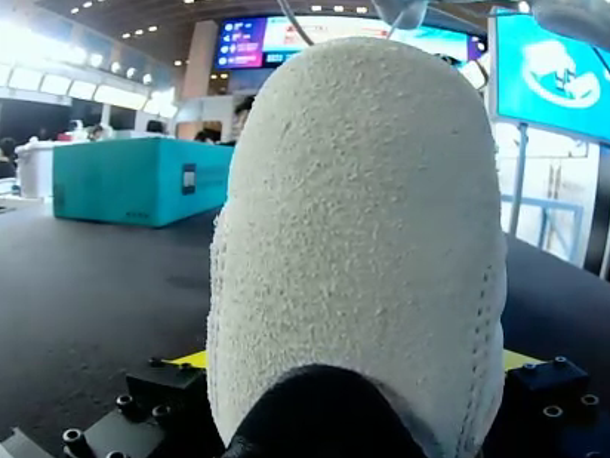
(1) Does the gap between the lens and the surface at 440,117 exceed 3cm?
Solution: Yes
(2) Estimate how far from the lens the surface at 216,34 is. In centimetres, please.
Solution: 605cm
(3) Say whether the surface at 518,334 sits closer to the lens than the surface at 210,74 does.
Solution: Yes
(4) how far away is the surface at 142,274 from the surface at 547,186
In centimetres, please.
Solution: 411cm
